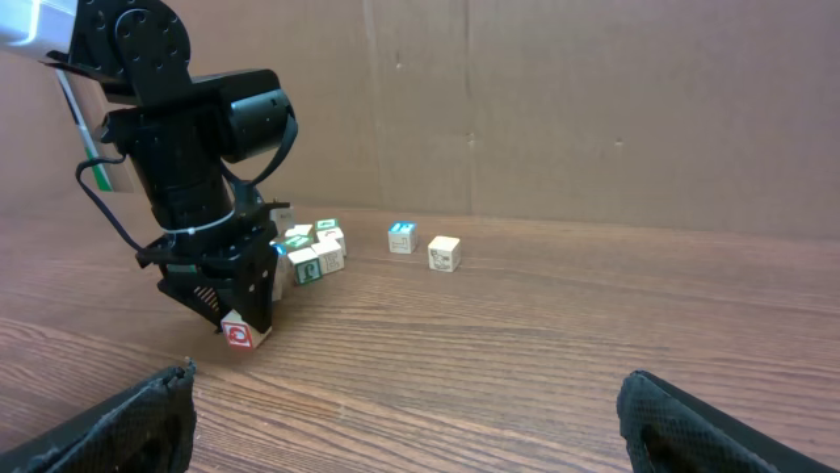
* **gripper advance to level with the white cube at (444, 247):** 14.6 in
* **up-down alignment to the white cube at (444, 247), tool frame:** Down: 5.8 in
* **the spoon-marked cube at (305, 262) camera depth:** 19.4 in
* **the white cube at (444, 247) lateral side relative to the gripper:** Right
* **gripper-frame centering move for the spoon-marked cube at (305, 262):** Left: 5.2 in / down: 6.4 in
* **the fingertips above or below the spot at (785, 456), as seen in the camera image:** Above
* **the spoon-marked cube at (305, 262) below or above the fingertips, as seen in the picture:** Above
